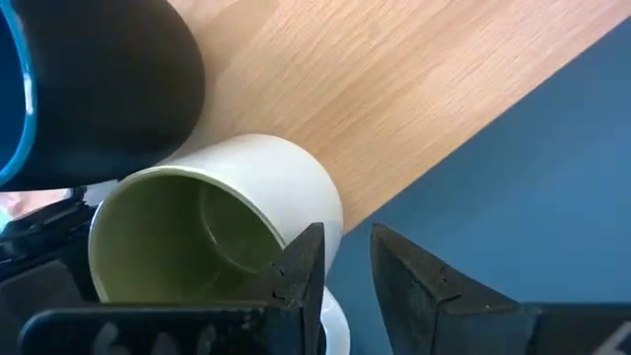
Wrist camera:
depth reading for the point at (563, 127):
20 cm.
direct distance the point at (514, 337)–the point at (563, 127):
21 cm.
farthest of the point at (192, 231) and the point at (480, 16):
The point at (192, 231).
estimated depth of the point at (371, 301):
26 cm.
